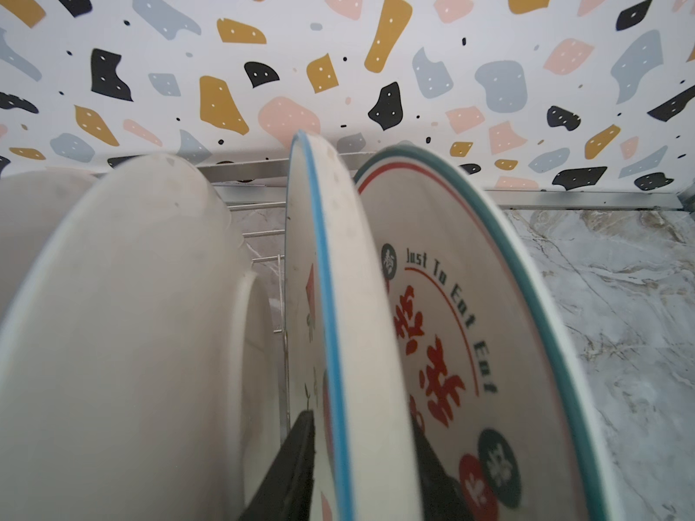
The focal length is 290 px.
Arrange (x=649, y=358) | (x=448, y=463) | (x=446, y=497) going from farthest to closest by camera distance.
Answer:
1. (x=649, y=358)
2. (x=448, y=463)
3. (x=446, y=497)

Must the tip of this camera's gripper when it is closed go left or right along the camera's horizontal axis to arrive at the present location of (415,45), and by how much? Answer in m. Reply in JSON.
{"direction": "right", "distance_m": 0.050}

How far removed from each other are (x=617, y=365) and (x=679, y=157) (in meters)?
0.248

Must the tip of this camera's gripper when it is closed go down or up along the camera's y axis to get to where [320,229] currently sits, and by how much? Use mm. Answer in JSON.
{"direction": "up", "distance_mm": 57}

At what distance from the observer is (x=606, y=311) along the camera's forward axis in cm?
27.4

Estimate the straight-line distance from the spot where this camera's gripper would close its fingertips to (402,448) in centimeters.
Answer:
5.2

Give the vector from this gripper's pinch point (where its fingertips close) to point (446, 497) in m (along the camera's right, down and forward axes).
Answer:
(0.018, -0.003, -0.033)

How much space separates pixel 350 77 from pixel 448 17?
82mm

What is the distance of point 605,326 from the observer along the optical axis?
268 millimetres

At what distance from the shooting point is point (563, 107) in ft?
0.876

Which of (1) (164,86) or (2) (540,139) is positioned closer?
(1) (164,86)

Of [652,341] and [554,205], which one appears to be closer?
[652,341]

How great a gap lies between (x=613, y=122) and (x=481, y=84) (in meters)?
0.153

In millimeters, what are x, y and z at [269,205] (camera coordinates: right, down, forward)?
(-83, -55, 315)

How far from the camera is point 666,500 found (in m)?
0.213

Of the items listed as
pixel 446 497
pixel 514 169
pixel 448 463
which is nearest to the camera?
pixel 446 497

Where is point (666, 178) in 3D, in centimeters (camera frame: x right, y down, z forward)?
(39.5, -9.4, 34.8)

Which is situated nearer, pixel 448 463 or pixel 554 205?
pixel 448 463

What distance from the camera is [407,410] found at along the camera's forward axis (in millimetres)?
53

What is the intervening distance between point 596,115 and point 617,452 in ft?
0.915

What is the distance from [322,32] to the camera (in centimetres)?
21.6

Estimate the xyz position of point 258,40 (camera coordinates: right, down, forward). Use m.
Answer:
(-0.066, -0.154, 0.220)

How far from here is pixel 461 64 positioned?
0.771 feet

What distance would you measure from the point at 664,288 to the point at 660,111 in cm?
16.2

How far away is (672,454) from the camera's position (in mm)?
226

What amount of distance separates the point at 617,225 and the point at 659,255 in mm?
48

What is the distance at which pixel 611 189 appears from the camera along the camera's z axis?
0.361m
